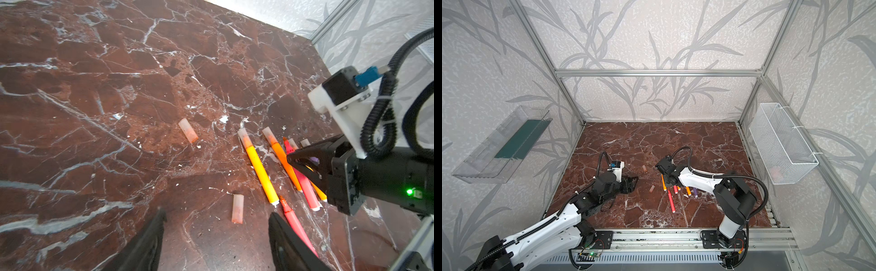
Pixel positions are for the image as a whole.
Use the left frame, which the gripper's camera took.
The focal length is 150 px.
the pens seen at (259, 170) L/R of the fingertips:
Right.
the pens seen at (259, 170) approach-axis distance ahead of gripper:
0.15 metres.
